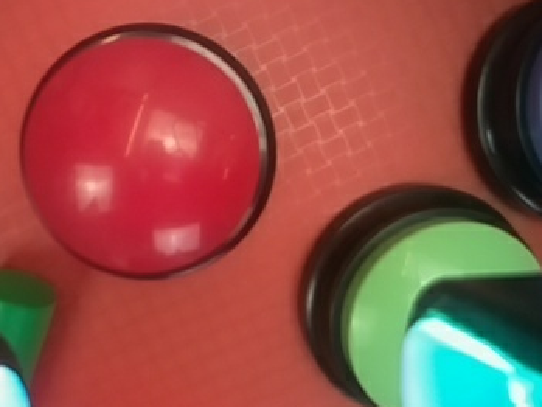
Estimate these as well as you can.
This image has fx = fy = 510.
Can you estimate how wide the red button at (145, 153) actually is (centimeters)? About 7.8 cm
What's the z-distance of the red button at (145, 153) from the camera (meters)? About 0.148 m
